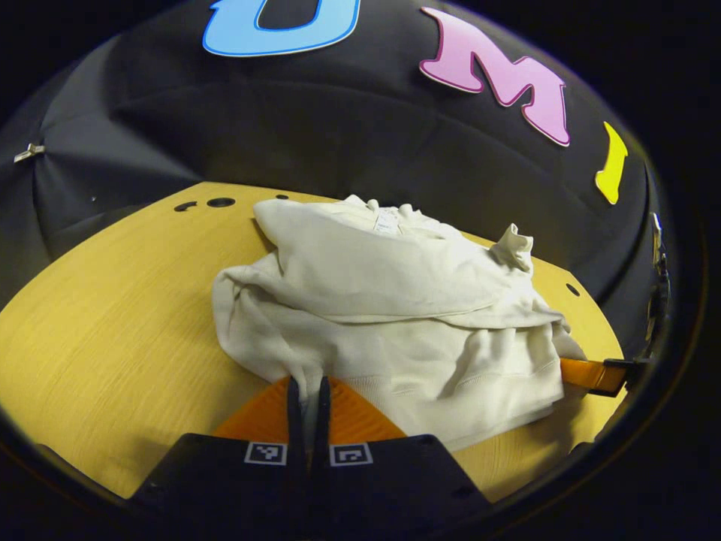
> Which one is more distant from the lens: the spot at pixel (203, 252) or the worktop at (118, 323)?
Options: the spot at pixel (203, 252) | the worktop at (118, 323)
the spot at pixel (203, 252)
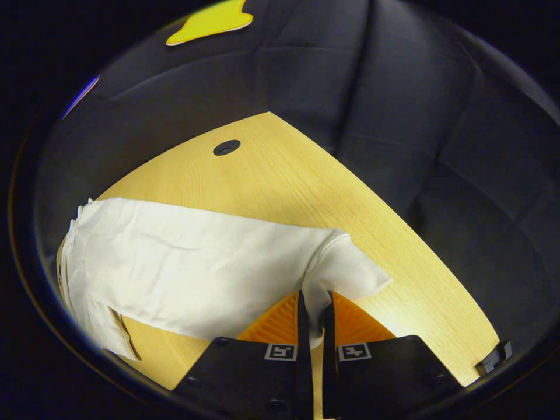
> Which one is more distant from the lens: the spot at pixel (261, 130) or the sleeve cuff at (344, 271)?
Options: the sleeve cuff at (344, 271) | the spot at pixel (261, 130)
the spot at pixel (261, 130)
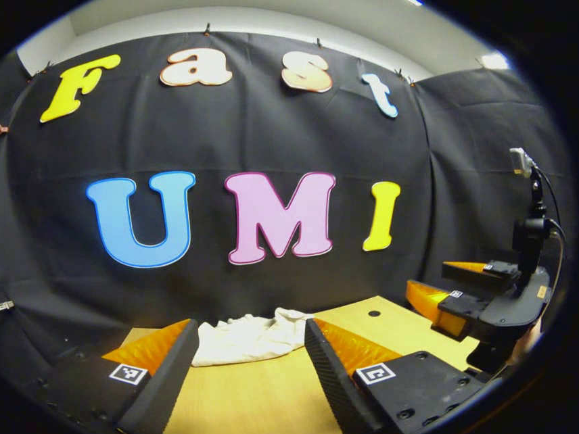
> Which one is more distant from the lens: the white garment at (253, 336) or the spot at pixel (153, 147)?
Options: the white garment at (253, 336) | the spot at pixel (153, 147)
the white garment at (253, 336)
